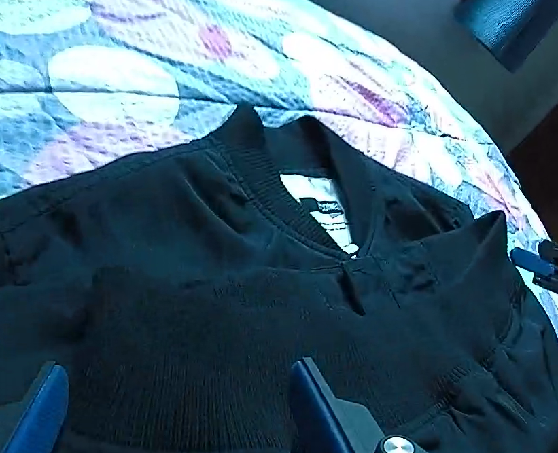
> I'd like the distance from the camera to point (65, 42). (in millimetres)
235 millimetres or so.
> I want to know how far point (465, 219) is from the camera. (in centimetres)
40.0 centimetres or so.
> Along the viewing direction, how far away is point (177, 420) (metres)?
The depth is 0.122 metres.
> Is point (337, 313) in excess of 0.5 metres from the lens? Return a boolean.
False
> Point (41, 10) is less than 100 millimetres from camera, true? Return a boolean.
False
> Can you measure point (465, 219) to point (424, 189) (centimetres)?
I get 5.8 centimetres.
